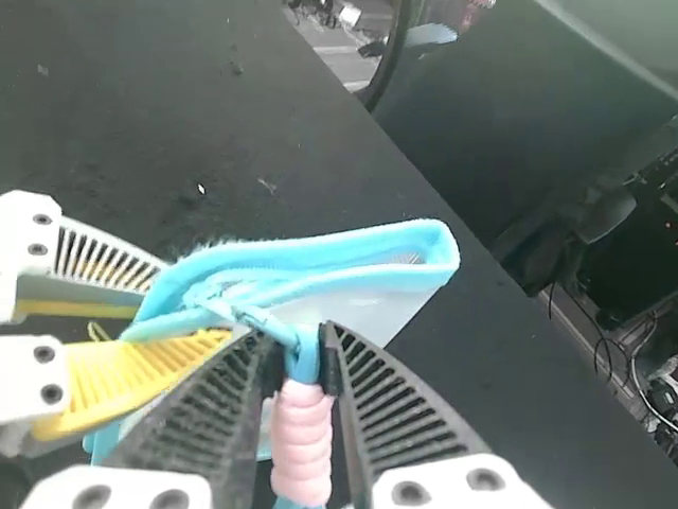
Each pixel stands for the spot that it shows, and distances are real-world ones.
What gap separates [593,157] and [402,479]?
2.029 ft

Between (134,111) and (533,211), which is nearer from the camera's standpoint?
(134,111)

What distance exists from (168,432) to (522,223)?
2.228 ft

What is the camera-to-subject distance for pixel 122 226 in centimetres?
37.1

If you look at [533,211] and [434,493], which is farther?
[533,211]

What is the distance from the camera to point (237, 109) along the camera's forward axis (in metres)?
0.493

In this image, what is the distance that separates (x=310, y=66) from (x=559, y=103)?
1.021 feet

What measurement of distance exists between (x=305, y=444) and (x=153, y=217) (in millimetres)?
312

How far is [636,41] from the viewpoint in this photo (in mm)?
545

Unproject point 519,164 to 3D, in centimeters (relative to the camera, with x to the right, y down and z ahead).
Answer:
(23.8, -12.4, 66.3)

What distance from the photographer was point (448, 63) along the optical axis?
67.8 cm

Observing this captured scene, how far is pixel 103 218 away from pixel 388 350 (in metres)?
0.246

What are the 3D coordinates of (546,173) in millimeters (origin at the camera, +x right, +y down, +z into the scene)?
(266, -109, 644)

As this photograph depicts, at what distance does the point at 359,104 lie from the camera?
0.576m

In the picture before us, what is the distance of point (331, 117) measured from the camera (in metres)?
0.541

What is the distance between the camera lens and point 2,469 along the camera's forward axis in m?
0.263

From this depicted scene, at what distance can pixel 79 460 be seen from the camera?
0.278m

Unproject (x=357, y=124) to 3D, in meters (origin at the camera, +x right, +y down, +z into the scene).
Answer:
(0.011, -0.150, 0.551)

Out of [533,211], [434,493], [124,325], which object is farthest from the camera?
[533,211]

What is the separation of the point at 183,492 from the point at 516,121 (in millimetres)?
658

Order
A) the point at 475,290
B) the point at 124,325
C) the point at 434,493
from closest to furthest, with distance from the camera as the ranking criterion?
the point at 434,493 → the point at 124,325 → the point at 475,290

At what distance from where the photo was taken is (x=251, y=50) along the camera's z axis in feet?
1.836

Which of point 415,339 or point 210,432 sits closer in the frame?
point 210,432
